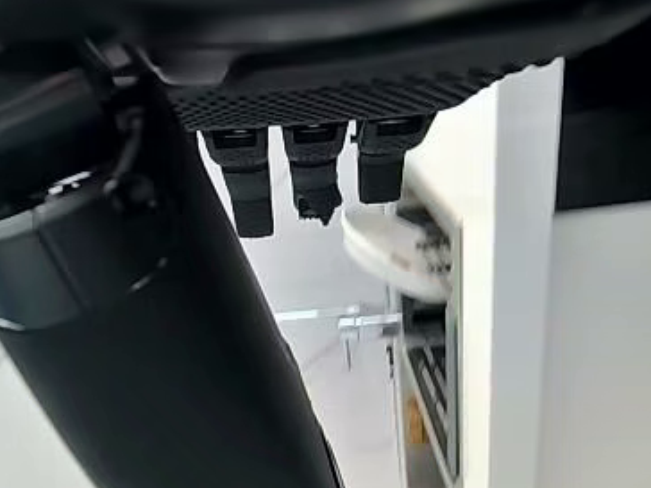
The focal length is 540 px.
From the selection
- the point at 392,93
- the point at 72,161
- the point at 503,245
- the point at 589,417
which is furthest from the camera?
the point at 589,417

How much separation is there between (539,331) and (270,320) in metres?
0.389

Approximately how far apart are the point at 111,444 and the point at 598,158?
16.69 inches

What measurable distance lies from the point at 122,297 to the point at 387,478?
125.7 cm

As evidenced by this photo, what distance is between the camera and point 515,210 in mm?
395

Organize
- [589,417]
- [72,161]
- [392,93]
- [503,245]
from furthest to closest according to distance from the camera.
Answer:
[589,417]
[503,245]
[392,93]
[72,161]

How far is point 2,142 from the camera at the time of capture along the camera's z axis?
5.5cm

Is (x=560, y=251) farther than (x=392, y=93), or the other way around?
(x=560, y=251)

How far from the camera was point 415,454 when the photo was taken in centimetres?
104.6

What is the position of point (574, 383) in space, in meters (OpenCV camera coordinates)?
(0.208, 0.119, 0.494)

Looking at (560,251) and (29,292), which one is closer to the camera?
(29,292)

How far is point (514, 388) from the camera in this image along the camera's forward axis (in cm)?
45.1

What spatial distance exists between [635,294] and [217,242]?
1.554 ft

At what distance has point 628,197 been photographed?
1.425 ft

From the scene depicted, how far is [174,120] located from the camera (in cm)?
6.4

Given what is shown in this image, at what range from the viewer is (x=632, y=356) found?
19.26 inches

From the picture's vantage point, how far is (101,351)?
64mm

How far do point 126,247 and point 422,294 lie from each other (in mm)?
582

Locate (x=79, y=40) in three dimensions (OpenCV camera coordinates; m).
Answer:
(-0.024, -0.020, 0.051)

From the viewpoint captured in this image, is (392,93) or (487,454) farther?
(487,454)

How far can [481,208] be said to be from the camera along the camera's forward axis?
0.404m

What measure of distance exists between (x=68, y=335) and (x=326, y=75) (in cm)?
4.3

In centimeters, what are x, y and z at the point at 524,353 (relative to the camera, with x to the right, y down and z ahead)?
(14.9, 8.3, 43.8)
